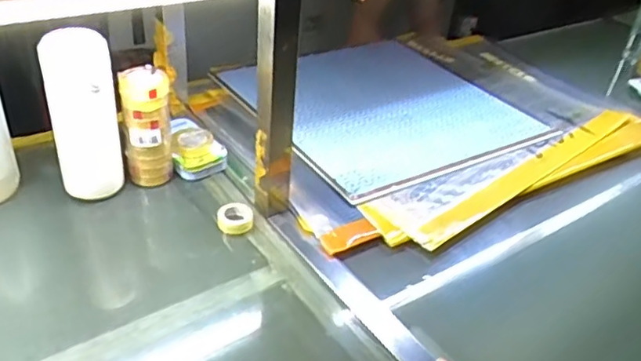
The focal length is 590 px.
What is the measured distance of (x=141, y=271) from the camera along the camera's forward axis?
746 millimetres

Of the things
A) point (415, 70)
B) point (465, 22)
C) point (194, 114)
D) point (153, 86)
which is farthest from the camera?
point (465, 22)

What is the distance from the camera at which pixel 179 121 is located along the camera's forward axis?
762 mm

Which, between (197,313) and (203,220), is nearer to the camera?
(197,313)

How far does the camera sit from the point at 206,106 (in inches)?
32.46

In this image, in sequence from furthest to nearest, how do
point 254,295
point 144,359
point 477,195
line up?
point 477,195, point 254,295, point 144,359

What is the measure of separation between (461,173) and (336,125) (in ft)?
0.60

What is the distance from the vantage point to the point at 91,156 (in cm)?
62.8

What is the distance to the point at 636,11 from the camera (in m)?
0.96

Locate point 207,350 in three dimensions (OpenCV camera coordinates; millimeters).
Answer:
(-97, 145, 505)

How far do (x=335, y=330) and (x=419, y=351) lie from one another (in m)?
0.08

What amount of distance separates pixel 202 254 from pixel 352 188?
7.35 inches

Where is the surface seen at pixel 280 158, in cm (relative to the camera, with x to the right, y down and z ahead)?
(-4.3, -2.3, 62.4)

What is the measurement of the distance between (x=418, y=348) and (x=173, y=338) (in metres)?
0.22

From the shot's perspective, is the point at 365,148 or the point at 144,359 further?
the point at 365,148

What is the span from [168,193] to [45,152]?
14.0cm

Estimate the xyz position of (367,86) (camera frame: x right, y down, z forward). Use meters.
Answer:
(0.075, -0.148, 0.938)

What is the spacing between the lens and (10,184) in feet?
2.11

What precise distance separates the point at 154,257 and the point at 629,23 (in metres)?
0.82

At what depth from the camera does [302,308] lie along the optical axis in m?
0.56

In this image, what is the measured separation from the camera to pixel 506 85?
0.97 metres

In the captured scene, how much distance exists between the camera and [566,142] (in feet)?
2.63

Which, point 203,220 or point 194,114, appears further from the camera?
point 194,114
